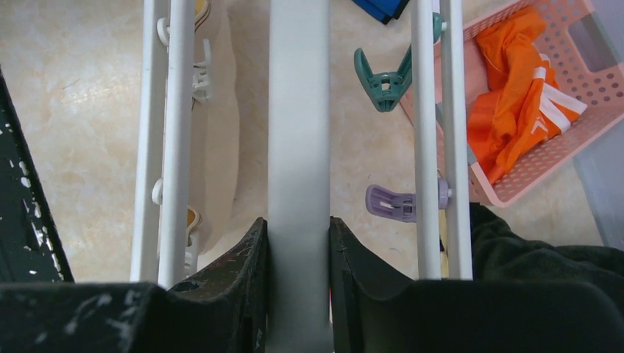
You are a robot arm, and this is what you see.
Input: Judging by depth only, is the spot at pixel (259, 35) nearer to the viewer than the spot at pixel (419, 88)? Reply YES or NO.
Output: NO
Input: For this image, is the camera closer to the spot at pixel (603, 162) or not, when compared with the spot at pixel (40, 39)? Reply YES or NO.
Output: NO
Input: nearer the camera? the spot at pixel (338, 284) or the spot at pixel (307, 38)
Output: the spot at pixel (338, 284)
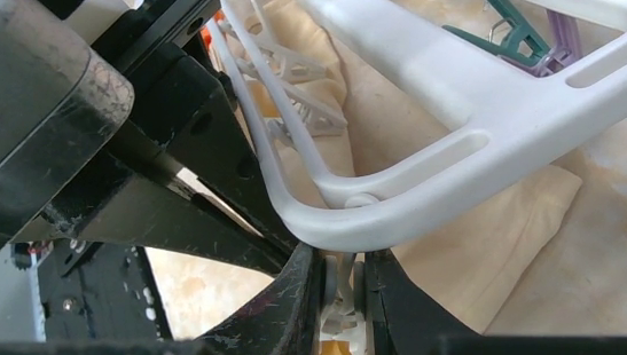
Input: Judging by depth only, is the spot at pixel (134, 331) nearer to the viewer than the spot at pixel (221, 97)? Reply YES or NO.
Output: NO
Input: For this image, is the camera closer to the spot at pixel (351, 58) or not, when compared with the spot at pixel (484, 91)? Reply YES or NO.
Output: NO
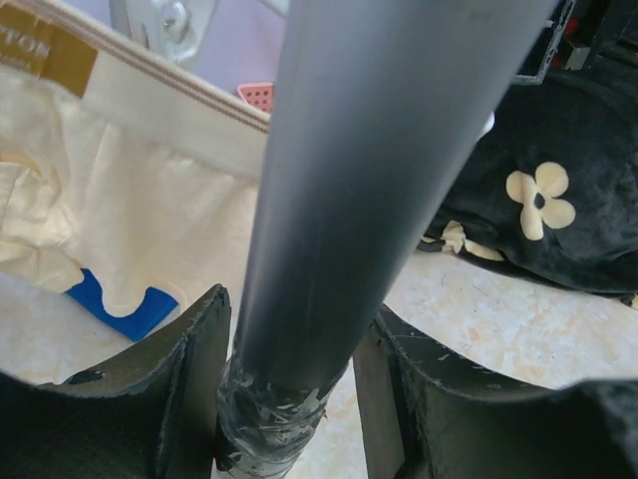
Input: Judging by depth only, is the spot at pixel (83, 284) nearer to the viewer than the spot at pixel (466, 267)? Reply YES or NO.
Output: YES
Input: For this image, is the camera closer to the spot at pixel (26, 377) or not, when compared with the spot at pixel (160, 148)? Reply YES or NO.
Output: NO
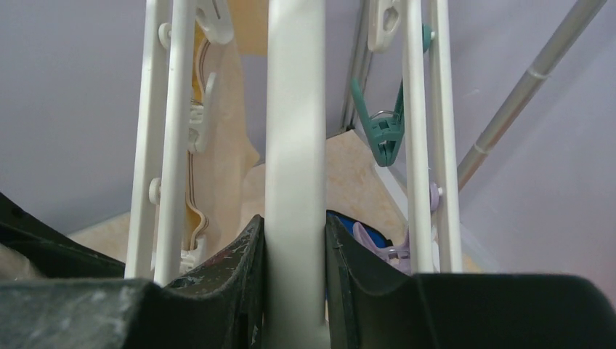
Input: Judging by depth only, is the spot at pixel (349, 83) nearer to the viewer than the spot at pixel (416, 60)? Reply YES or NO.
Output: NO
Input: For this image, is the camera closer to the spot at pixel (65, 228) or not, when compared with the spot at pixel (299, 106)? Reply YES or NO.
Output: NO
